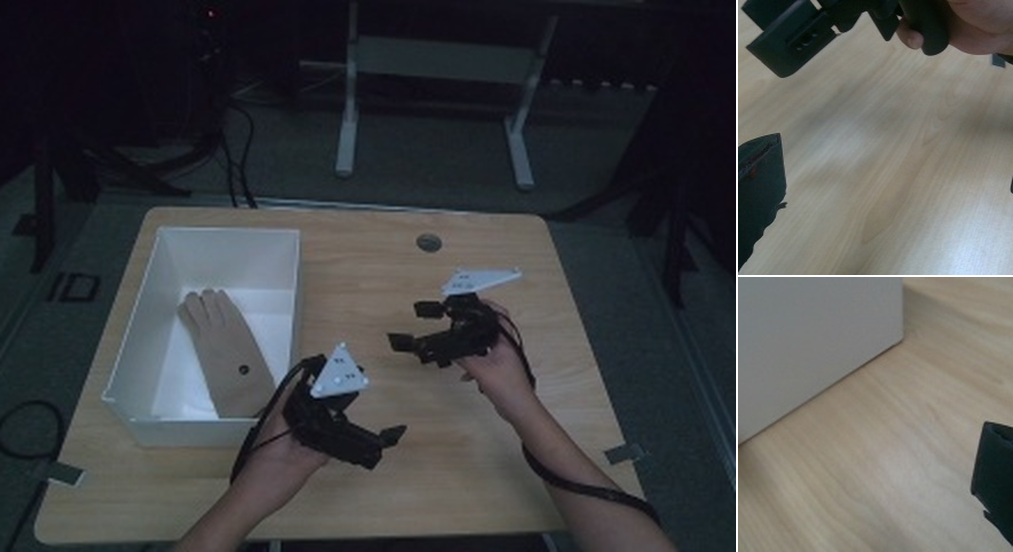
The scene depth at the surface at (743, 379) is 0.236 m.
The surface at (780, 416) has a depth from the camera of 0.282 m.
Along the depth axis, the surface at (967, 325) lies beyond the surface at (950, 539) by 0.130 m.
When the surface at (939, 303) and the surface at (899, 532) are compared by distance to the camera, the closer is the surface at (899, 532).
